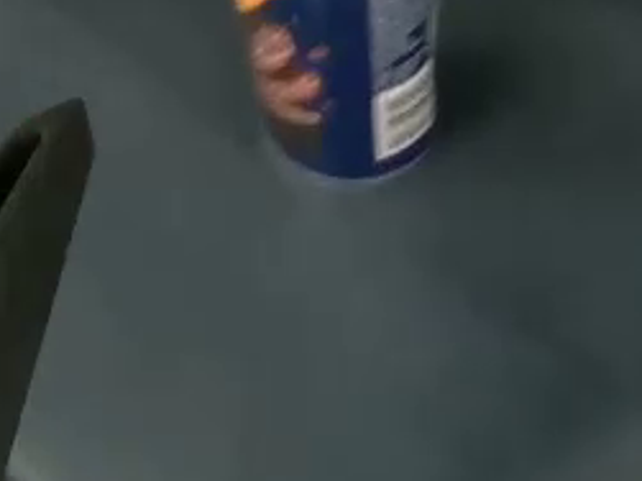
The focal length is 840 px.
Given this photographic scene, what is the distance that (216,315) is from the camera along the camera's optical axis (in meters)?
0.281

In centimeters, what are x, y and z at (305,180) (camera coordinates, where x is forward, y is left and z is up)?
(31.0, 0.6, 2.2)

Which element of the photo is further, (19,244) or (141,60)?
(141,60)

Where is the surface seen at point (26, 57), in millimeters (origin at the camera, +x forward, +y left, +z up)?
(362, 127, 80)

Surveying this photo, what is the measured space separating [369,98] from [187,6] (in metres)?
0.141

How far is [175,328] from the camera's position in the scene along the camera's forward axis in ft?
0.918

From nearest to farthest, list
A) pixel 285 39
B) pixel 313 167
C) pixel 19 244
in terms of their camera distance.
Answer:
pixel 19 244, pixel 285 39, pixel 313 167

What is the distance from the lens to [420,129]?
0.299 meters

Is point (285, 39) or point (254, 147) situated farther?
point (254, 147)

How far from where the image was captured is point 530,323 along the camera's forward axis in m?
0.271

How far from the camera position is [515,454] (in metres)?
0.248

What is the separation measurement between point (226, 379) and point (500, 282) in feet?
0.309

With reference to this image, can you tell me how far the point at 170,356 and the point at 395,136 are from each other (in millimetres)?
105

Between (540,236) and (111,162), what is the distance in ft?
0.533

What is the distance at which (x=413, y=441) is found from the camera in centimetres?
25.3

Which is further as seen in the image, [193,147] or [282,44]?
[193,147]

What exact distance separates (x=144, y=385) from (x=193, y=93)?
127 mm

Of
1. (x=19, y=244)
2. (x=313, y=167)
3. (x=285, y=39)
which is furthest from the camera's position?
(x=313, y=167)

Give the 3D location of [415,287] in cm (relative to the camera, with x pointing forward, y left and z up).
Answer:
(28.2, -3.1, -1.5)

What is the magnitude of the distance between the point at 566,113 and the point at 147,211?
0.534ft

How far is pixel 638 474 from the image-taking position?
0.243m

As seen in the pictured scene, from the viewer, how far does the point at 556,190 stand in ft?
0.984

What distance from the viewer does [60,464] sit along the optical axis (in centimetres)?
25.7
